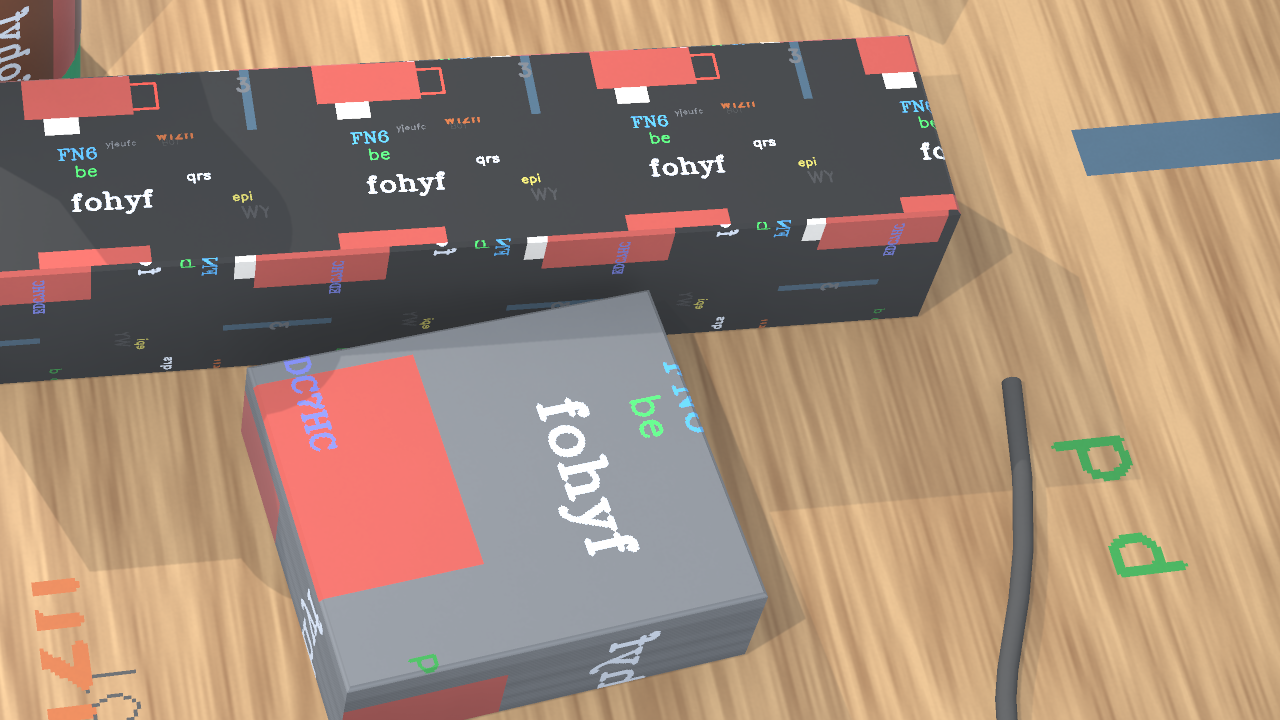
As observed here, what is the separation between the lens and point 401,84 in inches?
23.32

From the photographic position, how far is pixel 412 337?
0.577 m

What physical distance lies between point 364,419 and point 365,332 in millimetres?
33

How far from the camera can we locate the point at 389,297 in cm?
58.5

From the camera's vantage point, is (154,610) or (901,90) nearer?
(154,610)

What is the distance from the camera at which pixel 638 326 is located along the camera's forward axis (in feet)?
1.925

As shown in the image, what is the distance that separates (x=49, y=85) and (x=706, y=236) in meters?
0.128

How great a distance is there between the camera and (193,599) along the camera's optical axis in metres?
0.568

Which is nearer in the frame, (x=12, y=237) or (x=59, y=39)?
(x=12, y=237)

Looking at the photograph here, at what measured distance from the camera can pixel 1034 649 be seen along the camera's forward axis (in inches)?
23.26

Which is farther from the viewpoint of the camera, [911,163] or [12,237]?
[911,163]

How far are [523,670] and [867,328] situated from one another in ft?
0.386

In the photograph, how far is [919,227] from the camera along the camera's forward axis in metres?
0.599

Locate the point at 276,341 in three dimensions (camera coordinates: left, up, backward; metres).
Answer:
(0.070, 0.004, -0.591)

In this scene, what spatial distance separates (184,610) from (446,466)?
56 mm

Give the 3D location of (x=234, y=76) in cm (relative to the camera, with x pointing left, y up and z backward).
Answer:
(7.8, 5.5, -58.7)

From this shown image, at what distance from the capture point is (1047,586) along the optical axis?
59.9 centimetres
